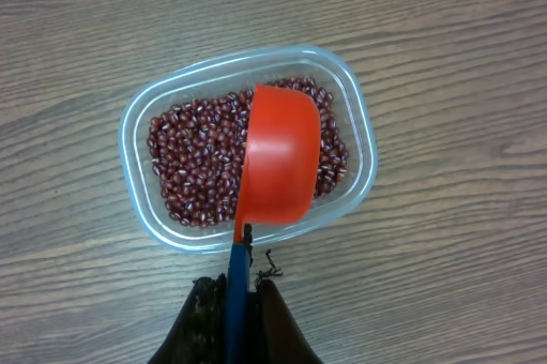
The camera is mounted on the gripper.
Prompt: up or down, gripper frame, gripper line to the scoop at [284, 132], how far
A. 28 millimeters down
B. 28 millimeters up
Response: B

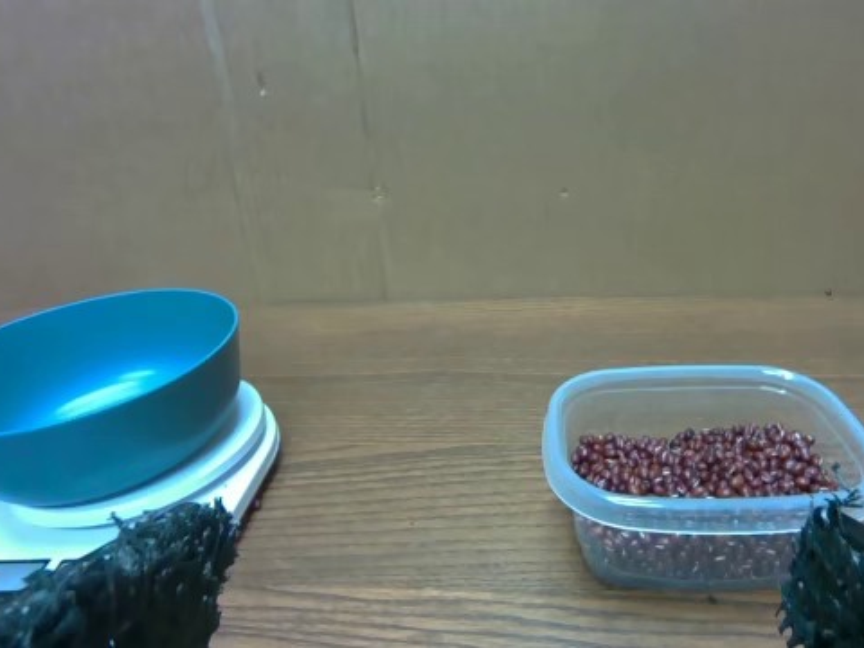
Prompt: up or down, gripper frame, gripper line to the white scale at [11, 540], how far
A. 166 millimeters down
B. 166 millimeters up
Response: A

